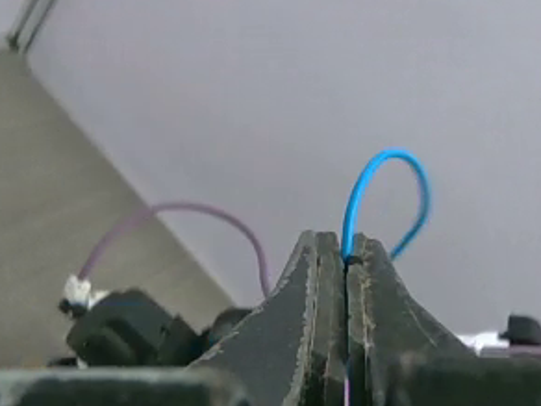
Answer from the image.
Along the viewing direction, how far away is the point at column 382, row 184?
Maybe 890 mm.
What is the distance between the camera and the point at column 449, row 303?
Around 894 mm.
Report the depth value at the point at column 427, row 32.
I'd estimate 801 mm.
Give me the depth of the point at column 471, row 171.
I'd say 823 mm.
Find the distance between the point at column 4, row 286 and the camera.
Its depth is about 841 mm.
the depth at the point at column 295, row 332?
Roughly 93 mm.
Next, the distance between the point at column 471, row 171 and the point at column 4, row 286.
Best guess: 536 mm.
